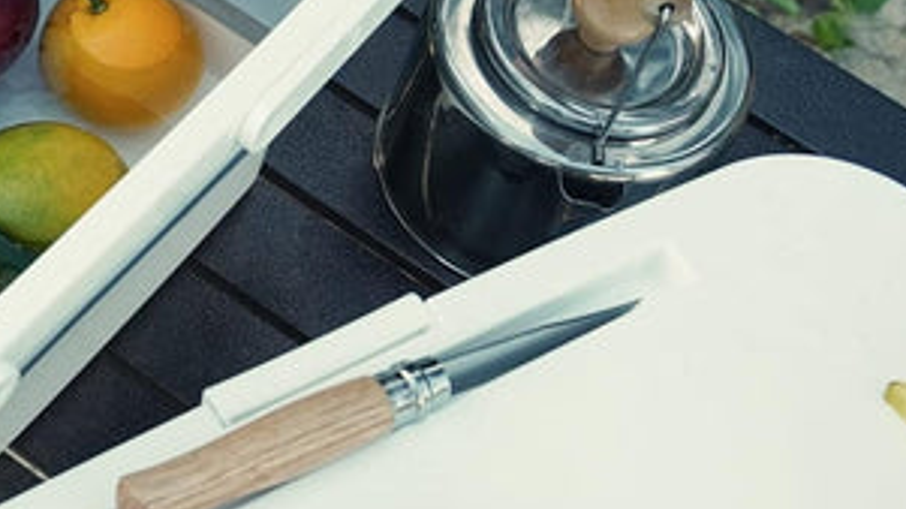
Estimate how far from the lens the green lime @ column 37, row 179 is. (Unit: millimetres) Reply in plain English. That's 893 mm.
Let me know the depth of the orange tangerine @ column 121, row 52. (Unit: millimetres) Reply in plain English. Depth: 938 mm.
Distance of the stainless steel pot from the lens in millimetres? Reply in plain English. 841 mm or so.
